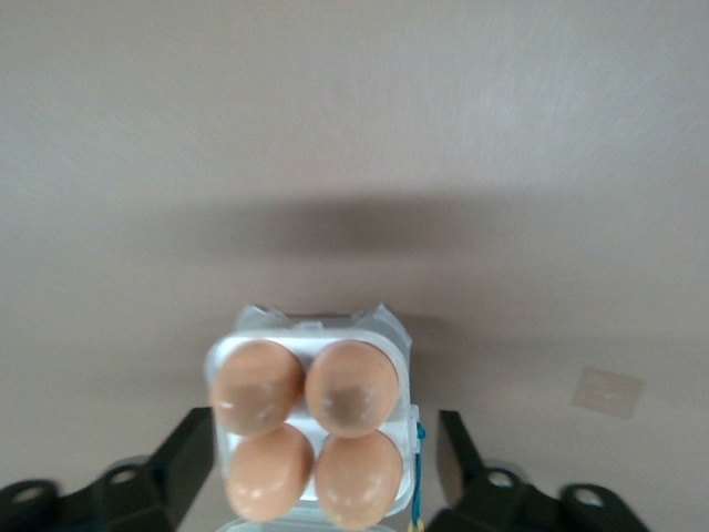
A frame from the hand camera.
Compute the depth of the spot at pixel (68, 339) in camera coordinates. (in millimeters)
268

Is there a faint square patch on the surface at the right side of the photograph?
Yes, there is.

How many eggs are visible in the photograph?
There are four eggs visible.

For this image, determine the depth of the spot at pixel (640, 108). (in millimeters)
183

distance camera the brown egg located at (352, 382)
(in millimeters)
184

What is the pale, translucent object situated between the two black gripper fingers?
A plastic carton

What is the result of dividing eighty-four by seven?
Eighty-four divided by seven equals twelve.

In this picture, how far from the camera is the spot at pixel (448, 170), in millimeters?
204

